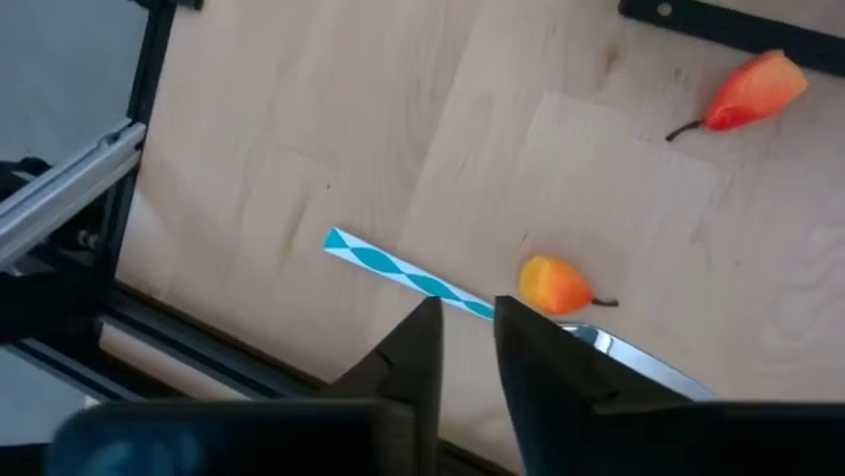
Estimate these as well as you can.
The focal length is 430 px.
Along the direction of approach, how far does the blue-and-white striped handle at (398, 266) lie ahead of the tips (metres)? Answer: 0.121 meters
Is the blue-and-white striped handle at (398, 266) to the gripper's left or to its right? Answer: Left
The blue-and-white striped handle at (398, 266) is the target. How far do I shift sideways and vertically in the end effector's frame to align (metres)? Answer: Left by 0.026 meters, down by 0.041 meters
